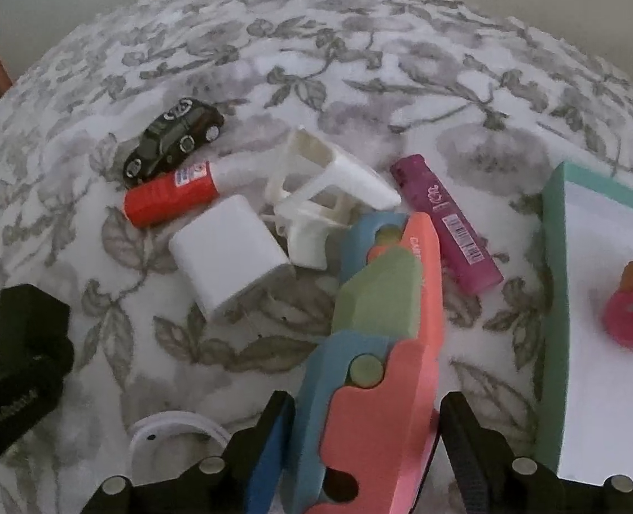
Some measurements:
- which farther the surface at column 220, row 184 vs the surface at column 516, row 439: The surface at column 220, row 184.
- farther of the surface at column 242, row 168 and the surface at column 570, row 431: The surface at column 242, row 168.
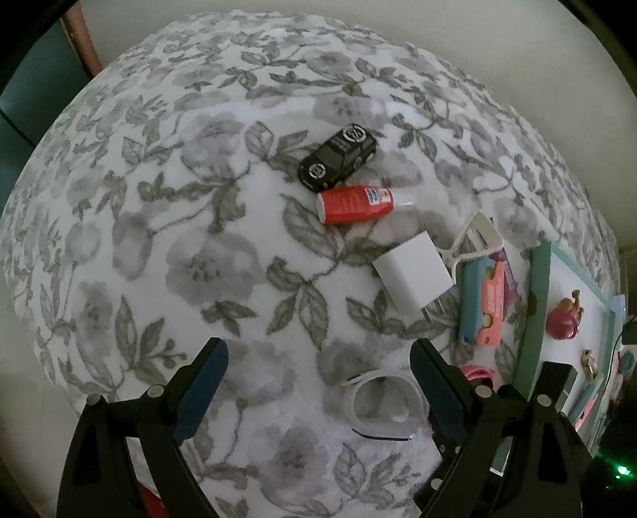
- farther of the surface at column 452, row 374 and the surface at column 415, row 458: The surface at column 415, row 458.
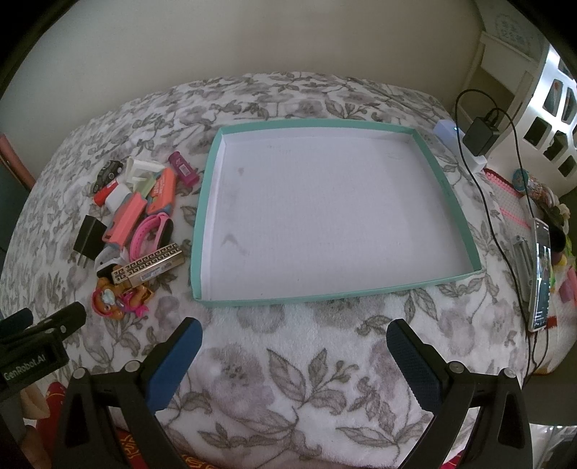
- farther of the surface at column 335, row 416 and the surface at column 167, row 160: The surface at column 167, row 160.
